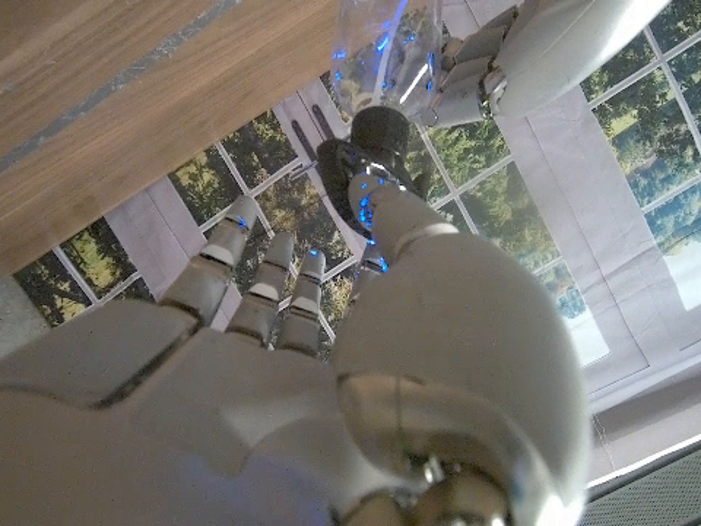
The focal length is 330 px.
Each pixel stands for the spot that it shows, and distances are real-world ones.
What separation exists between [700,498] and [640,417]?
883 mm

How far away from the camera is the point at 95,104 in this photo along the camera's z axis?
1.168 ft

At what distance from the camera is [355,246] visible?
619 mm

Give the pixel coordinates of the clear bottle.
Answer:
(378, 43)

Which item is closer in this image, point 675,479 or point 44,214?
point 44,214

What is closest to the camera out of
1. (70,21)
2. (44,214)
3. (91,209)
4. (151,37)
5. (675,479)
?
(70,21)

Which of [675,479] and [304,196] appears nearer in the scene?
[304,196]

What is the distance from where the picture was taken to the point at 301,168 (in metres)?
0.606

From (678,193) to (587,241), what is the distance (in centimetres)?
16.5

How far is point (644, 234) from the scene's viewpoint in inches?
23.26

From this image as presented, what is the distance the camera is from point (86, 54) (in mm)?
300

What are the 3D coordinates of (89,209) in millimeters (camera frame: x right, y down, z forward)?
(-444, -83, 558)

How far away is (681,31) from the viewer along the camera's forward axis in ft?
1.829

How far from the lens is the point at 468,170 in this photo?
0.596 meters

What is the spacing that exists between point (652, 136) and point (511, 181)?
242mm

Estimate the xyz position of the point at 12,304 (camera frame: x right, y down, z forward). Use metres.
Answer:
(-0.650, 0.075, 0.624)

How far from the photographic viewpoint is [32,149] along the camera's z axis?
36.6cm

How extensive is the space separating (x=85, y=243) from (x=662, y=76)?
1080 millimetres
